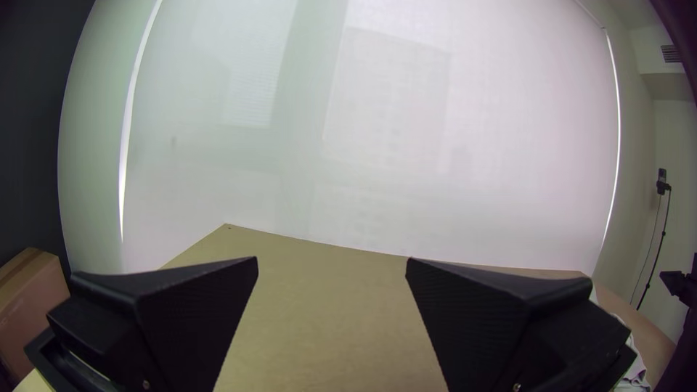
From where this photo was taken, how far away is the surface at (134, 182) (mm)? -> 566
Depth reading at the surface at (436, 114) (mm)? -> 537
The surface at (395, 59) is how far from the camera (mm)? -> 514
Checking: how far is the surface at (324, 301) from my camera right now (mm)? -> 344
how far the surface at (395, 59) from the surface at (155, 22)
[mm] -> 721
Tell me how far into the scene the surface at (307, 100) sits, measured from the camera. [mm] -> 532
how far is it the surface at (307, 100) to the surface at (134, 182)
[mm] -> 552
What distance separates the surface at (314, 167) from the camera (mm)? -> 559
